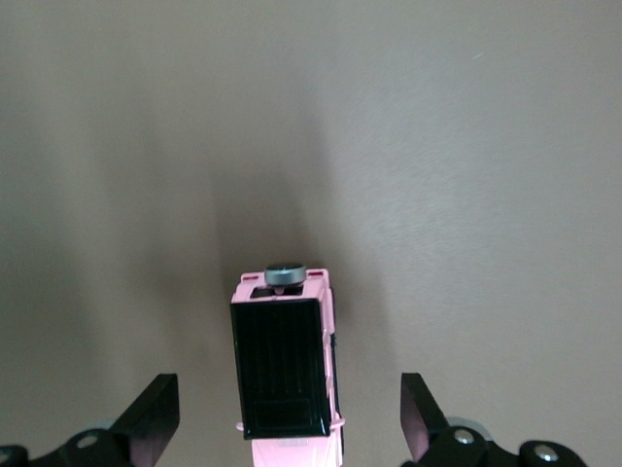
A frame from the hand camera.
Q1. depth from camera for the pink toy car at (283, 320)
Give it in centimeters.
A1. Roughly 17.9 centimeters

